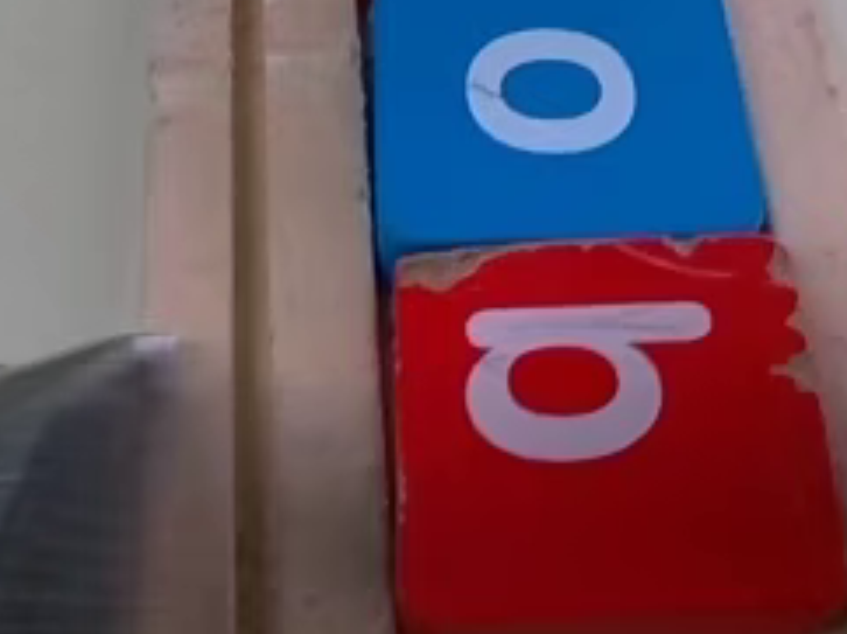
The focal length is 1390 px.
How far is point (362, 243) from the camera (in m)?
0.12
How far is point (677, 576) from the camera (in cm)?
9.4
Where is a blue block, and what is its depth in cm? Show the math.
Location: (558, 89)
Edges: (375, 116), (737, 77)
Size in the image = √((737 − 375)² + (116 − 77)²) = 364 px
Real size ≈ 3.1 cm
Depth = focal length × real size ÷ size in the image = 1390 × 3.1 ÷ 364 = 11.8 cm
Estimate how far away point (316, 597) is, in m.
0.10
